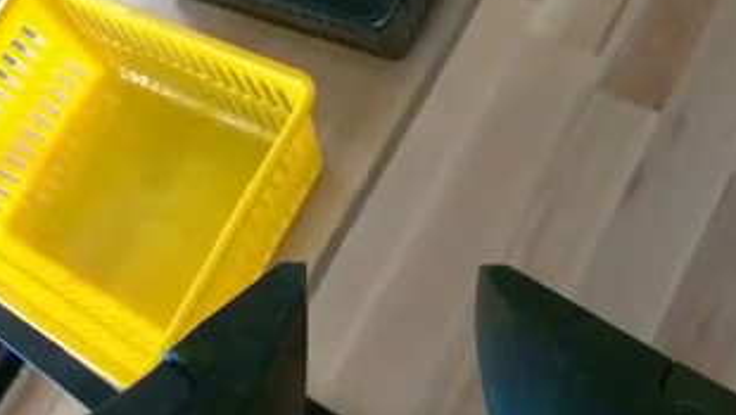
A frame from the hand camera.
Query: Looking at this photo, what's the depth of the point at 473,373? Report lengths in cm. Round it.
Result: 41
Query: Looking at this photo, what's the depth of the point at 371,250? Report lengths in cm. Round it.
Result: 45
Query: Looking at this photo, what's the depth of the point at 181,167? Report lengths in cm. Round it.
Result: 33
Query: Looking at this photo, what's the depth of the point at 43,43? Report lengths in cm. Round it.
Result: 34
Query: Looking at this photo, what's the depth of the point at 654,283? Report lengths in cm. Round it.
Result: 40
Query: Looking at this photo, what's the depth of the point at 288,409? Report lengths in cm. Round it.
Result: 8
